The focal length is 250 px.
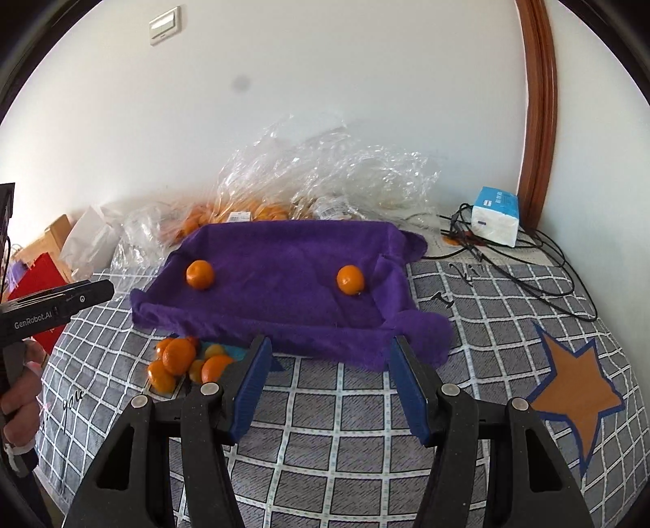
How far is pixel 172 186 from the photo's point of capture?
0.502 metres

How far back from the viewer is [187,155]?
0.456 metres

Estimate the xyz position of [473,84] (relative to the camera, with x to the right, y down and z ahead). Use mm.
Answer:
(289, -386, 327)

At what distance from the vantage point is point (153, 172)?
477mm

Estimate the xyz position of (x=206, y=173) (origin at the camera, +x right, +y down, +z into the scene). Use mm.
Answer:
(-279, -235, 483)

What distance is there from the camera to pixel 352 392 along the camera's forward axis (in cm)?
20.6

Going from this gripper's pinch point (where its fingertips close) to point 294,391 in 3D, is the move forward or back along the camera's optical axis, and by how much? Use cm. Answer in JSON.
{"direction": "forward", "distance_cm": 8.3}

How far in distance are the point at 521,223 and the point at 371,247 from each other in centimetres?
39.9

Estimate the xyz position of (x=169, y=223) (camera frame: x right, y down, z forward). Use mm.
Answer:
(-313, -105, 408)

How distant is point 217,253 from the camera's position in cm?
39.4

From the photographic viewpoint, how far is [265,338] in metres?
0.107

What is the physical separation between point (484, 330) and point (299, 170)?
15.83 inches

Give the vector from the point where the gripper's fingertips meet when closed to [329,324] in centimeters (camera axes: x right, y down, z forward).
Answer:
(-0.1, 1.4, 13.4)

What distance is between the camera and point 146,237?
1.277 feet

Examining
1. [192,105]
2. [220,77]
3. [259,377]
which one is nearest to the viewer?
[259,377]

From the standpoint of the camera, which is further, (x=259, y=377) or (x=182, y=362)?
(x=182, y=362)

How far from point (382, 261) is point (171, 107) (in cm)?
55.9

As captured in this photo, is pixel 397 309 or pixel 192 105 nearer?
pixel 397 309

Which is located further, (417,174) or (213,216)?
(213,216)

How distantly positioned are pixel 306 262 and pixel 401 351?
0.869ft

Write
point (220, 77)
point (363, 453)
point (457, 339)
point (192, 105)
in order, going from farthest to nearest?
point (192, 105) → point (220, 77) → point (457, 339) → point (363, 453)

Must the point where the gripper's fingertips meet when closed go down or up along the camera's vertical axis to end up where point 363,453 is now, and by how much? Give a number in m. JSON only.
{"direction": "down", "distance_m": 0.103}

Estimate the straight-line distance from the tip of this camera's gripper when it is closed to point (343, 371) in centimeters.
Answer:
10.9

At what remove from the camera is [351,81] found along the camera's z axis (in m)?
0.362

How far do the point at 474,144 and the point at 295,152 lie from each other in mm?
371

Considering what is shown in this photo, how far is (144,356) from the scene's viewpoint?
0.798 feet

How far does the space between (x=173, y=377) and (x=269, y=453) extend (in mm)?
127
